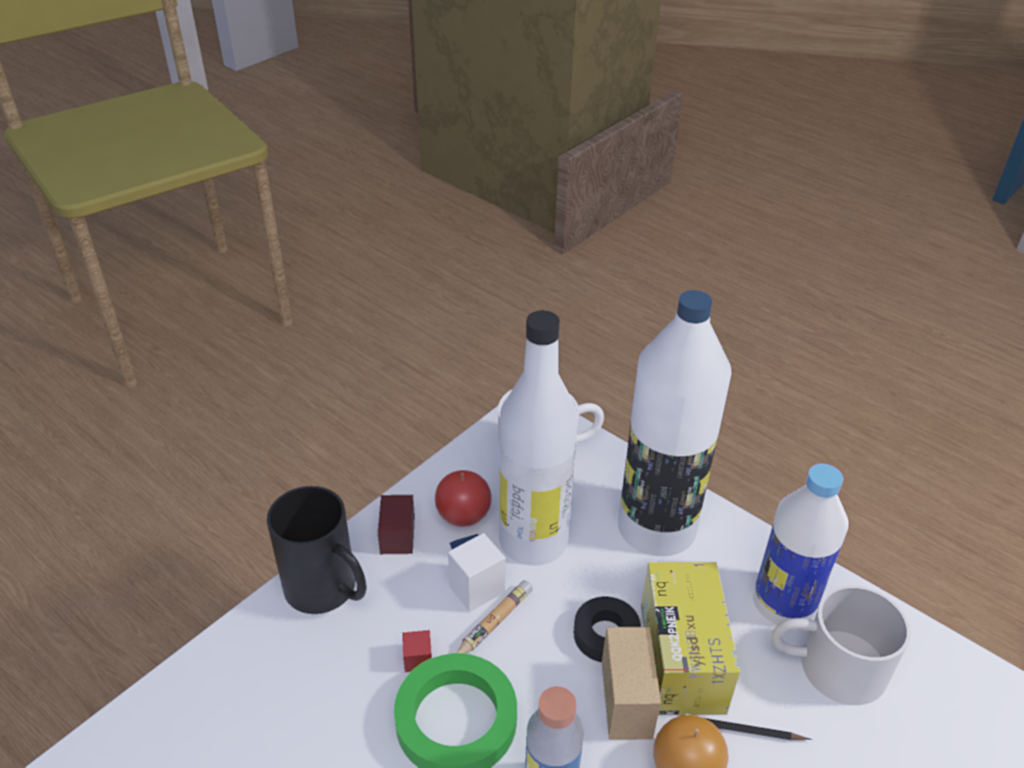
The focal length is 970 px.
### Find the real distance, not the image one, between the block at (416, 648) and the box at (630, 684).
20.8 cm.

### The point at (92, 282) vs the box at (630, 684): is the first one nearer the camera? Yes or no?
No.

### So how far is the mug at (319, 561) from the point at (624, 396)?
129.4 cm.

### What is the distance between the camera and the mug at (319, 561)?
93.8 cm.

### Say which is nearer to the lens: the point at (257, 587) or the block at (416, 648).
The block at (416, 648).

